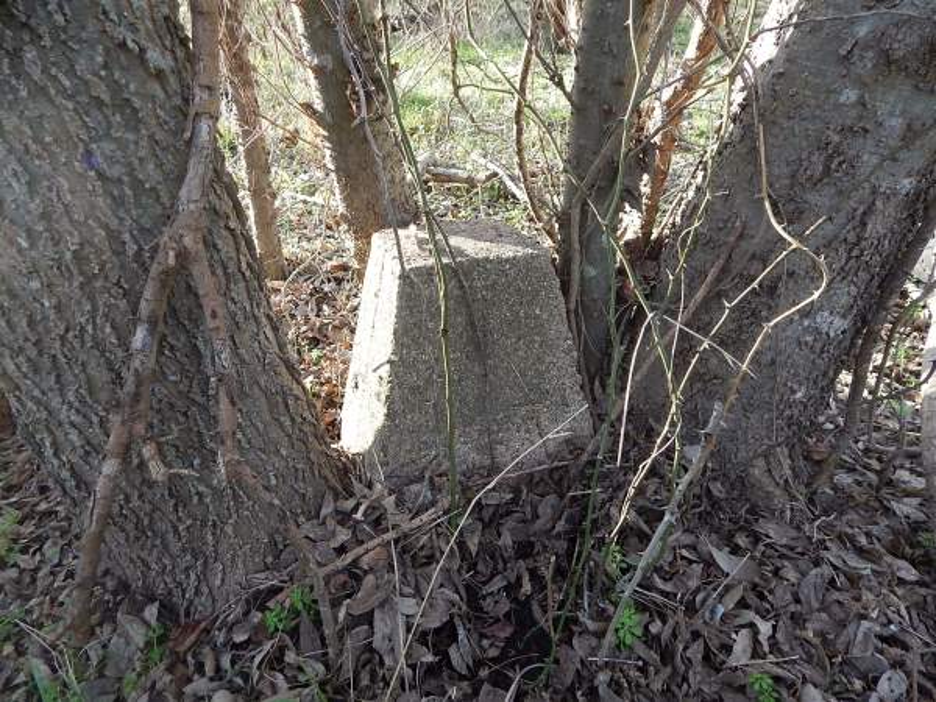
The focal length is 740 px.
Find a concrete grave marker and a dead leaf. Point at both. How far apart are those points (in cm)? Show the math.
Concrete grave marker: pixel (482, 358), depth ~ 108.6 cm
Dead leaf: pixel (735, 563), depth ~ 105.1 cm
Difference across the image ~ 46.4 cm
Depth difference = 108.6 - 105.1 = 3.5 cm
Distance = sqrt(difference across the image**2 + depth difference**2) = sqrt(46.4**2 + 3.5**2) = 46.5 cm
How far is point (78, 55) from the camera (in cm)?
71.5
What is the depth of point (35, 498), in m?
1.161
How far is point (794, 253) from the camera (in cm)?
99.2
